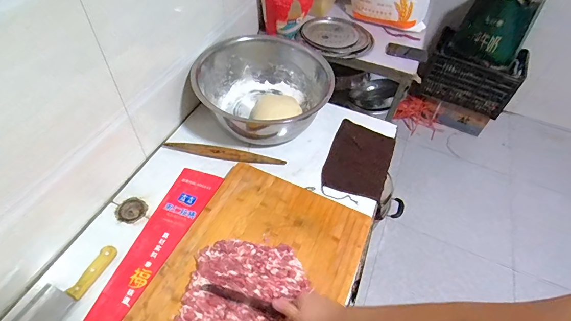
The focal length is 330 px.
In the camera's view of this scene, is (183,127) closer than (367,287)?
Yes

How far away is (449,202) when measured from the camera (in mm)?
1724

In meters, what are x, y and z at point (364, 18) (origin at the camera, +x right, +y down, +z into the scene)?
(0.323, -0.579, 1.323)

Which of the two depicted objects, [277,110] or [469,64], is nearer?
[277,110]

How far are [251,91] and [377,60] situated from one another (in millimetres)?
468

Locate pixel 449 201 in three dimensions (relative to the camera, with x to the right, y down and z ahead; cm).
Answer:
(87.2, 21.6, 172.7)

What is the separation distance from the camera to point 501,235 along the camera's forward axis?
166.4 cm

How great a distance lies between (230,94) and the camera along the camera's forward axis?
3.527 feet

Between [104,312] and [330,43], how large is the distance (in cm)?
108.1

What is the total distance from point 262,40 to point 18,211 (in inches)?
30.60

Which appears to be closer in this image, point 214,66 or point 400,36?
point 214,66

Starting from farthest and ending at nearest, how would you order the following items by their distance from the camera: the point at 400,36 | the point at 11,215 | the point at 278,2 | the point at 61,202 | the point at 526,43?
1. the point at 526,43
2. the point at 400,36
3. the point at 278,2
4. the point at 61,202
5. the point at 11,215

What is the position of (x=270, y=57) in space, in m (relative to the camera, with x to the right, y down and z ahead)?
(-0.048, -0.342, 1.080)

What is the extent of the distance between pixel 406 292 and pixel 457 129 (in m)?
1.167

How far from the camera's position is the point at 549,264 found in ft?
5.261

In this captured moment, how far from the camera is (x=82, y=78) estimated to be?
0.782m

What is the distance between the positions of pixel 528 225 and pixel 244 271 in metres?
1.740

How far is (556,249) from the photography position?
1652 millimetres

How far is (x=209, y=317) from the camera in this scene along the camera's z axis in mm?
603

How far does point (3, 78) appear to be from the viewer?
0.686 m

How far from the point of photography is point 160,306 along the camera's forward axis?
0.624 m

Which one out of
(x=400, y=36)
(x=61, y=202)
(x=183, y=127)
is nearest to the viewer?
(x=61, y=202)

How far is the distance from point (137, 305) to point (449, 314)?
53.8cm
